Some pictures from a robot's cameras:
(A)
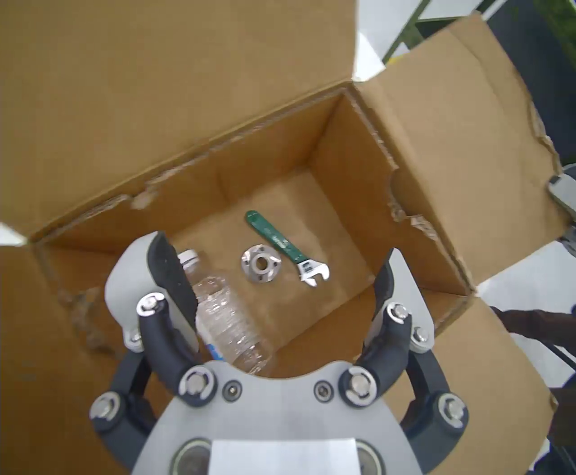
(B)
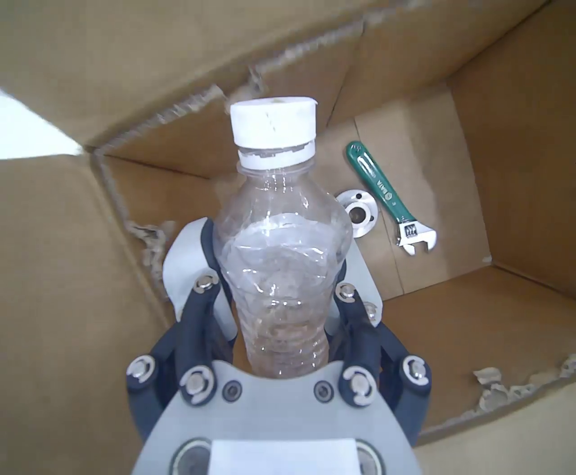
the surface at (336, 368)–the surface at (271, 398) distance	2.1cm
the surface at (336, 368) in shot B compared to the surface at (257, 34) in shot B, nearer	the surface at (336, 368) in shot B
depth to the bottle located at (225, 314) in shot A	30.5cm
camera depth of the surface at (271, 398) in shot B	5.6cm
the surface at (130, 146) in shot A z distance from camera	14.2cm
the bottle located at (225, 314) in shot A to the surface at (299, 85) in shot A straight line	28.4cm
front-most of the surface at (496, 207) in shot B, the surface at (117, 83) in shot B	the surface at (117, 83) in shot B
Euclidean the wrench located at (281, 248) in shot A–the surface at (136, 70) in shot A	24.9cm
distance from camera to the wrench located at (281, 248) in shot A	32.2cm
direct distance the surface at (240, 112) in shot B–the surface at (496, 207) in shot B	29.5cm
